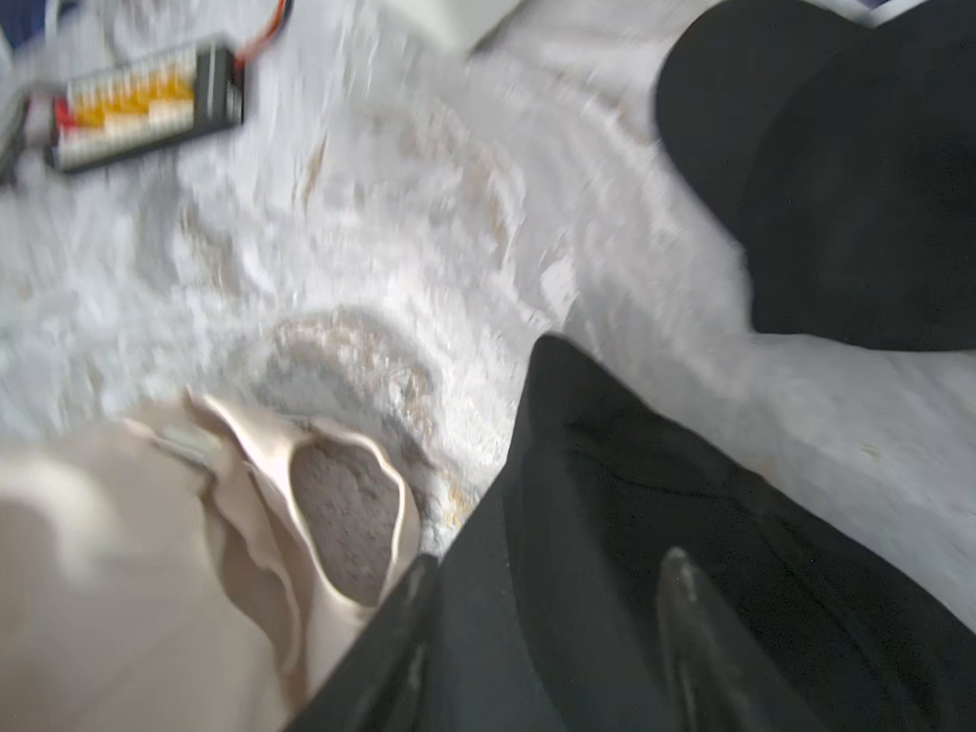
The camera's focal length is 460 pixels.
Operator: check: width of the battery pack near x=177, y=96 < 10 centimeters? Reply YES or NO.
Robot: YES
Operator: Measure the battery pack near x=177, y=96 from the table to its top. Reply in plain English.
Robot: It stands 1.8 centimeters high.
